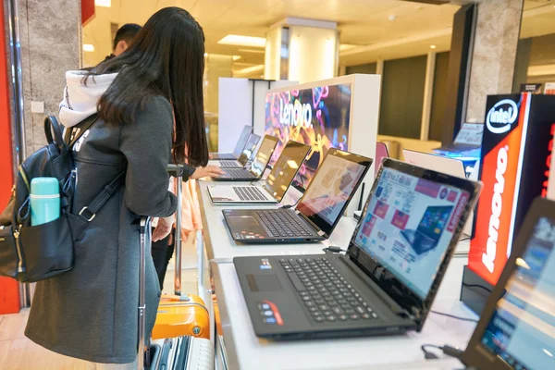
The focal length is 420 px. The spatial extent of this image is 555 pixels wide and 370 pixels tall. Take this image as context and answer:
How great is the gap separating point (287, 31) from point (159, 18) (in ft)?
19.4

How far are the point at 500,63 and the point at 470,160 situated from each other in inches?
155

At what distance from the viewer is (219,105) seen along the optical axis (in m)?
3.90

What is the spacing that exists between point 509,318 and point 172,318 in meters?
1.39

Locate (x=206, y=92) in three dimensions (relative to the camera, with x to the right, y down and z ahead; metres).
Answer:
(-1.78, -2.34, 10.66)

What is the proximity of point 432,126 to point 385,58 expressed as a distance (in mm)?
2250

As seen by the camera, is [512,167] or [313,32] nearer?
[512,167]

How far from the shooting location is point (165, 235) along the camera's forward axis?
1521 millimetres

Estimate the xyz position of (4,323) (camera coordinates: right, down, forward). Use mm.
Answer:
(-1557, 788, 2408)

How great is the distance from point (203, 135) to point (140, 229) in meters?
0.33

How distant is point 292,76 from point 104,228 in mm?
6020

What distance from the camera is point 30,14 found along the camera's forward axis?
2455 millimetres

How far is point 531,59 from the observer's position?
191 inches

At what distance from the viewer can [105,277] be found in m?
1.09

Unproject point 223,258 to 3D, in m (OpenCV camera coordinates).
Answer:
(-0.13, 0.18, 1.04)

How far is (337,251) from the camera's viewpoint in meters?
1.08

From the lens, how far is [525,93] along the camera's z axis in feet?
2.54

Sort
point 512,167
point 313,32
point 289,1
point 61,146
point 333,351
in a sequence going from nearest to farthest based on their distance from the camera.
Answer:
point 333,351 < point 512,167 < point 61,146 < point 289,1 < point 313,32

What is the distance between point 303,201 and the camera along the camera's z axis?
57.9 inches

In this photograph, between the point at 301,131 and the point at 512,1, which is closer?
the point at 301,131

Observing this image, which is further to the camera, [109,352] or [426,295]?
[109,352]

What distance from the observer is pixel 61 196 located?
3.49ft

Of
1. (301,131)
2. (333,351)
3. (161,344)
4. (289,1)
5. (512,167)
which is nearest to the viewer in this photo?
(333,351)
